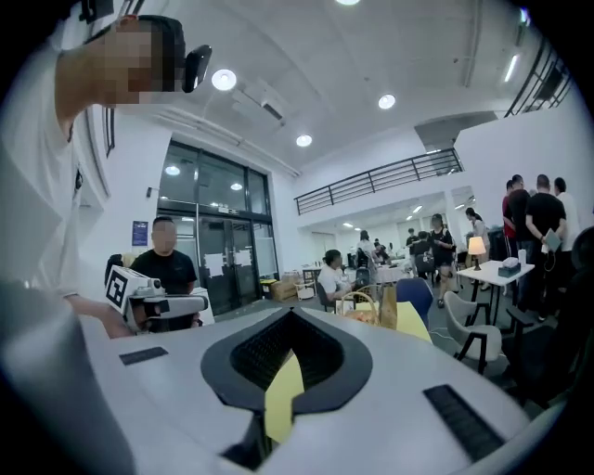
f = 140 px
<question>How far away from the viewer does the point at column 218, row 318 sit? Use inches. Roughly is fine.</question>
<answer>About 104 in</answer>
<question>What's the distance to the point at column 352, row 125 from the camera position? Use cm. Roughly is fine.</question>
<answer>About 383 cm</answer>
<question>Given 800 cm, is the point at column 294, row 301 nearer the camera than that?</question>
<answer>Yes</answer>
